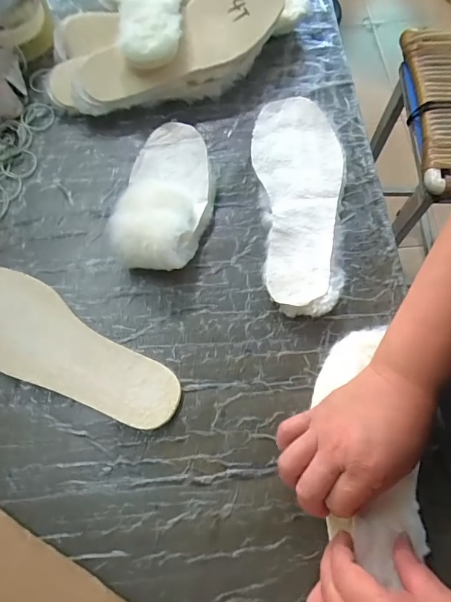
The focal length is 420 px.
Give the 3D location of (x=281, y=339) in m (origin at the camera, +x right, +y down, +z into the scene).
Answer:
(0.055, 0.038, 0.412)

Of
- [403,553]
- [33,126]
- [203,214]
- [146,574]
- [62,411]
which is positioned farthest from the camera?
[33,126]

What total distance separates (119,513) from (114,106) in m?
0.435

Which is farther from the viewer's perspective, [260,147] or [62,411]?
[260,147]

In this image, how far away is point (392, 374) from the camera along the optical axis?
0.314 metres

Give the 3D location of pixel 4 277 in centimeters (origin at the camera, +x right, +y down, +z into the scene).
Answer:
(-22.9, -2.4, 43.3)

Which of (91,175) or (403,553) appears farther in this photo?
(91,175)

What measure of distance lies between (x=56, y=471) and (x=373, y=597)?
0.270 meters

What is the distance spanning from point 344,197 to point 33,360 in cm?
36.9

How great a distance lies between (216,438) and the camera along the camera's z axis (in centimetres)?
38.2

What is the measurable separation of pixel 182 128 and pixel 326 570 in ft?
1.484

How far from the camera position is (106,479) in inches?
14.57

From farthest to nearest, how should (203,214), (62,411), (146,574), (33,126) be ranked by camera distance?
(33,126)
(203,214)
(62,411)
(146,574)

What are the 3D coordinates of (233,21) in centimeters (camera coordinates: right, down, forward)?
(0.9, -32.3, 48.4)

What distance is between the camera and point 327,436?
30.7 cm

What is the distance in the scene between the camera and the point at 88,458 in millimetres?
377

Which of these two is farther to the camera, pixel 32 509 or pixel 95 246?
pixel 95 246

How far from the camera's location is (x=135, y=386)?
394mm

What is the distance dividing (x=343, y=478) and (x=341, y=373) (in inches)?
4.21

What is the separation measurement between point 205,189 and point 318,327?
0.625 feet

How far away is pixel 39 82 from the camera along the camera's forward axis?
528 millimetres

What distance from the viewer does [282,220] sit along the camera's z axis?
0.441m

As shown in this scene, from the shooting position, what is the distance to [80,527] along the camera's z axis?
35.6 centimetres
